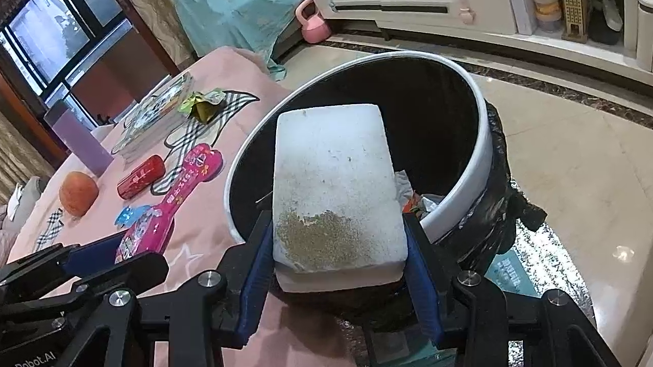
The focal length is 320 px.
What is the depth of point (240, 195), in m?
0.237
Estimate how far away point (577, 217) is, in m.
0.505
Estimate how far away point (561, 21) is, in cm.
72.2
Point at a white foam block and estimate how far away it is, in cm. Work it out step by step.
Location: (337, 190)
Edges: (272, 204), (398, 192)
Size in pixels = sqrt((398 - 272)^2 + (204 - 192)^2) = 127 px
Real size ≈ 4.6 cm
Depth = focal length * real size / size in pixels = 320 * 4.6 / 127 = 11.6 cm
